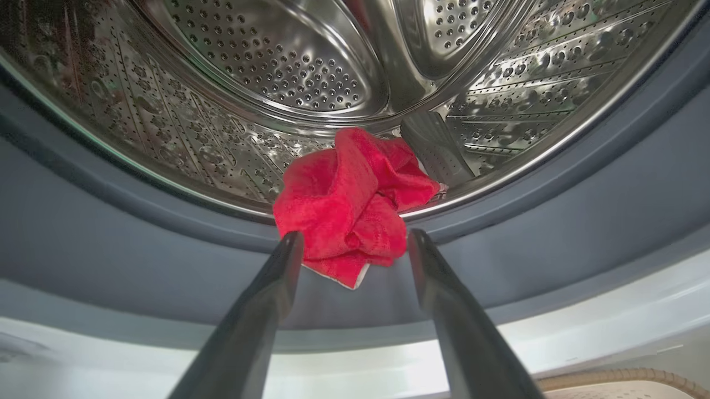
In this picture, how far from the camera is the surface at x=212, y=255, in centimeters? The camera is 17.9 centimeters from the surface at x=212, y=255.
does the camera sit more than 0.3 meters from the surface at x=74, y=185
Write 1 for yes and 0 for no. 0
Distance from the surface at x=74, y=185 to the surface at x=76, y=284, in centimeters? roughly 6.7 centimeters
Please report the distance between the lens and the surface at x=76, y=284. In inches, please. Depth: 4.9 inches.
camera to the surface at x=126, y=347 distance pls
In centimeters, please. Somewhere near 12.2 centimeters.
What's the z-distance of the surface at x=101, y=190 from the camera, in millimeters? Somewhere near 164 millimeters.
